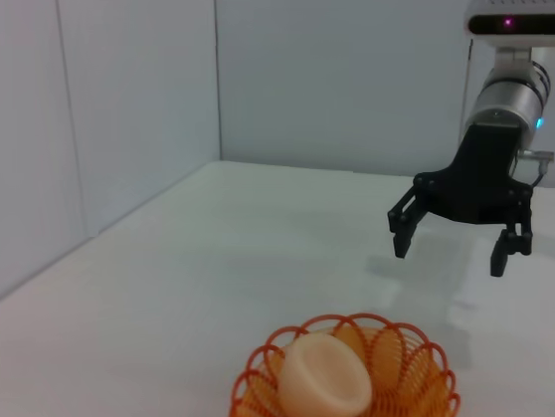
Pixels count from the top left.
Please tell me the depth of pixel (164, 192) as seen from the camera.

Maybe 855 mm.

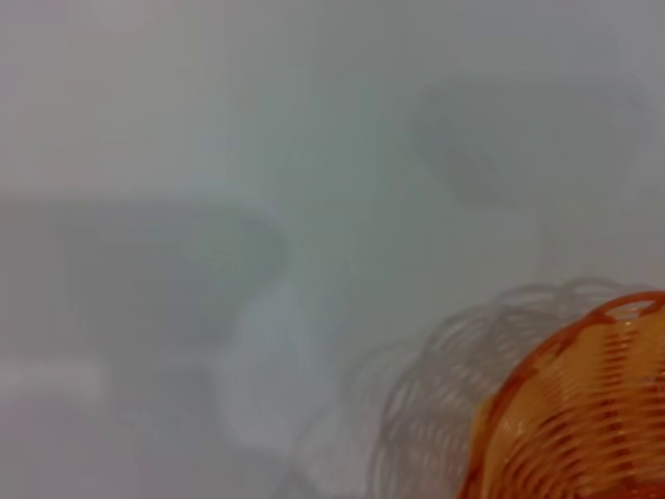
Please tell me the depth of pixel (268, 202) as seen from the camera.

Maybe 225 mm.

